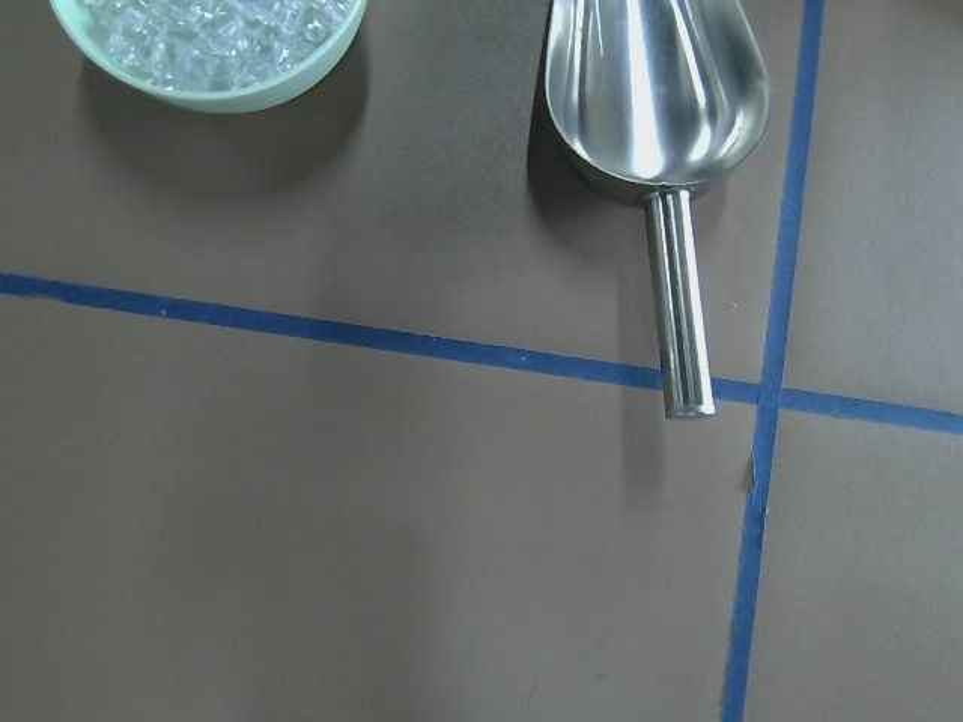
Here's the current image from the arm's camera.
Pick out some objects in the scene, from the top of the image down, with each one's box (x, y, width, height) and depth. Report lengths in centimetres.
metal scoop: [545, 0, 224, 417]; 31.3 cm
light green bowl: [51, 0, 316, 113]; 28.0 cm

